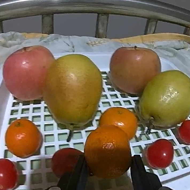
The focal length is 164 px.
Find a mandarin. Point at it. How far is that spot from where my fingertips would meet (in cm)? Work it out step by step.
Where the fingertips would meet: at (108, 160), depth ≈ 13.1 cm
Mandarin: at (107, 151), depth ≈ 10.0 cm
Ahead = object depth − fingertip depth = 10.0 − 13.1 = -3.1 cm
Right of the fingertips ≈ 0.0 cm
Down from the fingertips ≈ -1.4 cm
Distance = √(ahead² + right² + down²) = √((-3.1)² + 0.0² + (-1.4)²) = 3.4 cm
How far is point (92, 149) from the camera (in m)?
0.104
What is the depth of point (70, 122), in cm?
16.3
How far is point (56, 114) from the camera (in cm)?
16.3
